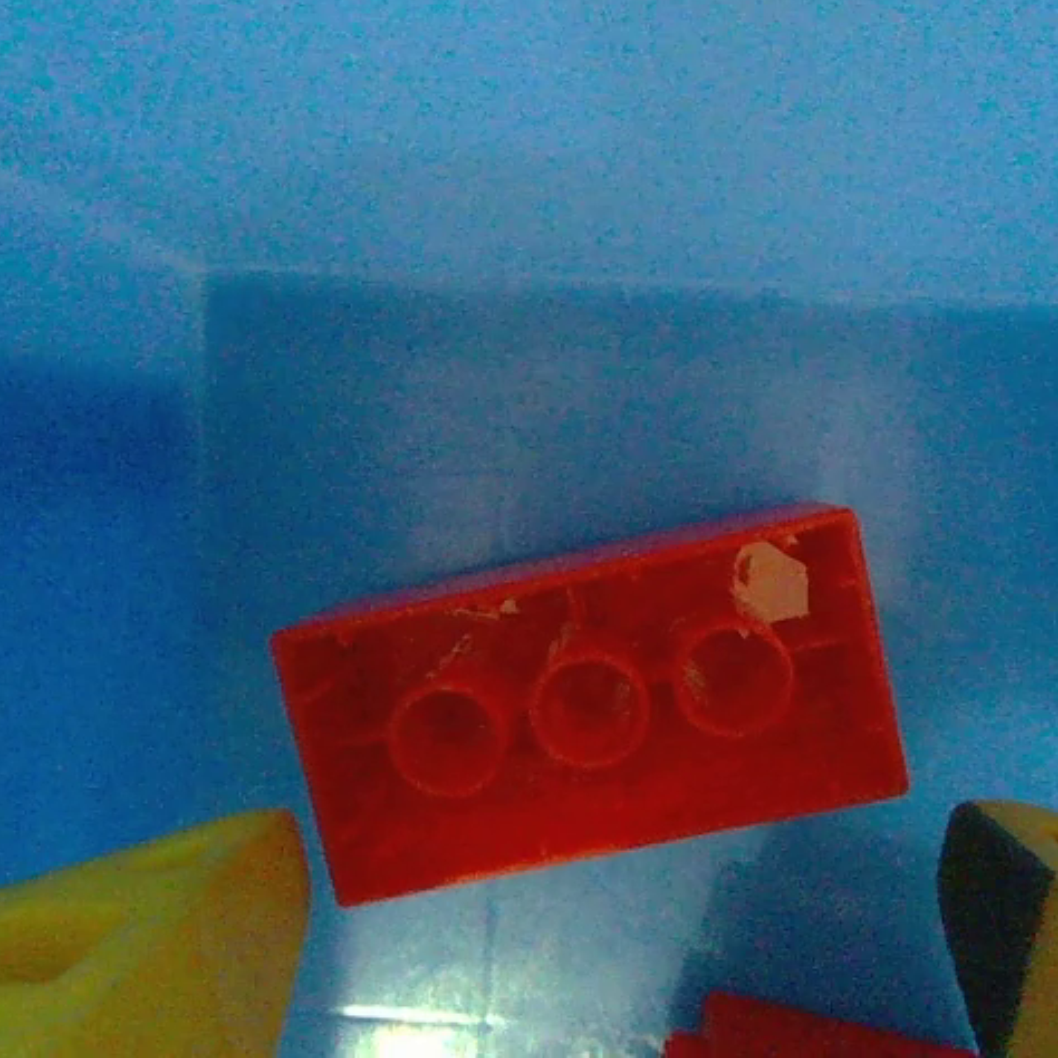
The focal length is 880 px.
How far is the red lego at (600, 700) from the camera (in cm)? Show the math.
True size: about 6.4 cm
Opposite edges: (301, 760), (877, 645)
Size in pixels = sqrt((877 - 301)^2 + (760 - 645)^2) = 587 px
Distance from the camera = focal length * true size / size in pixels = 880 * 6.4 / 587 = 9.6 cm
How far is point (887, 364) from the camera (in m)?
0.117
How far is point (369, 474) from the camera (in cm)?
12.1
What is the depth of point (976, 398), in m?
0.117
